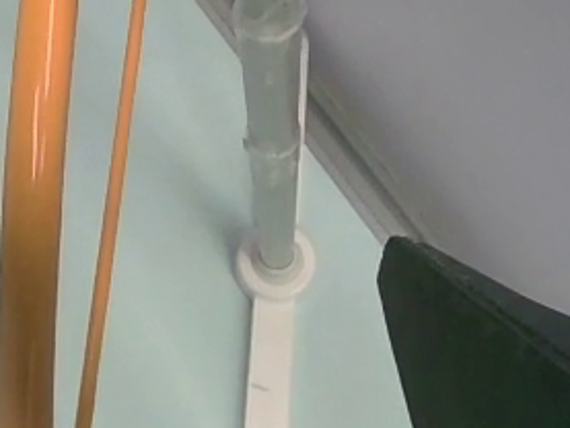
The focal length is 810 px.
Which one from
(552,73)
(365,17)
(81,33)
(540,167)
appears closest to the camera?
(552,73)

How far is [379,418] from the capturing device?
1.924 ft

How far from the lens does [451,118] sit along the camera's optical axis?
20.61 inches

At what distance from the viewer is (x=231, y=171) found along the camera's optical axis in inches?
24.87

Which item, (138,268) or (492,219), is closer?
(492,219)

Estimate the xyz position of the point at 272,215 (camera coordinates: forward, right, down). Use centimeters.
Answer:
(44.8, -0.8, 0.0)

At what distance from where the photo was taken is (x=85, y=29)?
2.171 ft

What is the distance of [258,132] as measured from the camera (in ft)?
1.108

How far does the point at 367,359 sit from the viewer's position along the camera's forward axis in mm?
597

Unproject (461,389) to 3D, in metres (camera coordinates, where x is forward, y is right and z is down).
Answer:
(0.117, 0.024, 0.024)

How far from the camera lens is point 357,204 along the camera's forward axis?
635mm

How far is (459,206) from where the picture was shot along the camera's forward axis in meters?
0.588

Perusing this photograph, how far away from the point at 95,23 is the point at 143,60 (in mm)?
56

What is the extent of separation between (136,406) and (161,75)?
0.263 metres

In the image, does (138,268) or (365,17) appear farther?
(138,268)

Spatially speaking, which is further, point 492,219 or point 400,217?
point 400,217

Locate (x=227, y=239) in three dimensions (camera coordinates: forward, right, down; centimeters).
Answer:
(61.6, -4.5, 1.9)

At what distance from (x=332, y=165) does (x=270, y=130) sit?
318 millimetres

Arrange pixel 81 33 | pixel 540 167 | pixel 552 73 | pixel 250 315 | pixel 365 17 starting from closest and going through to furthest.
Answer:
1. pixel 552 73
2. pixel 540 167
3. pixel 365 17
4. pixel 250 315
5. pixel 81 33

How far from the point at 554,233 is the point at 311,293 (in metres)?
0.178

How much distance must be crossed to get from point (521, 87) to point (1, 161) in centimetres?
39.4

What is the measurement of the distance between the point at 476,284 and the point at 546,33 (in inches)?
12.12

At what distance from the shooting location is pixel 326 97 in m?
0.662
